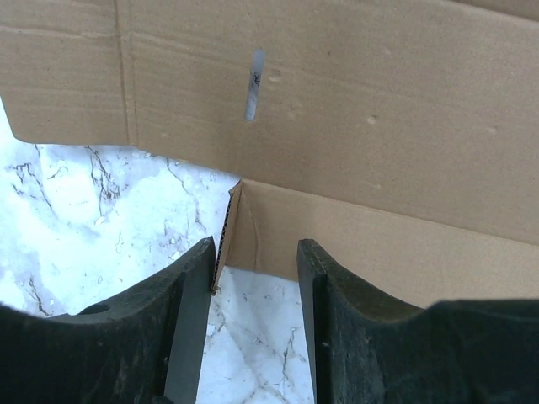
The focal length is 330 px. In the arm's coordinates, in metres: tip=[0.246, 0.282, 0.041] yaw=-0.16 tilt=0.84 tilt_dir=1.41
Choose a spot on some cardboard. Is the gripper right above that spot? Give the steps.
Cardboard: pixel (388, 147)
Where the gripper would land: (257, 237)
Error right in the image ≈ 0.062 m
Error up in the image ≈ 0.043 m
Image right, in the arm's axes = (cos(yaw), sin(yaw)) = (cos(-0.16), sin(-0.16)) = (0.987, -0.159)
Image up, in the arm's axes = (-sin(yaw), cos(yaw)) = (0.159, 0.987)
Move = error right × image right + error up × image up = 0.062 × (0.987, -0.159) + 0.043 × (0.159, 0.987) = (0.068, 0.033) m
Goal = tip + move = (0.246, 0.282) + (0.068, 0.033) = (0.314, 0.315) m
Distance to move = √(0.068² + 0.033²) = 0.076 m
Lined up (within 0.02 m)? 0.076 ≥ 0.02, so no
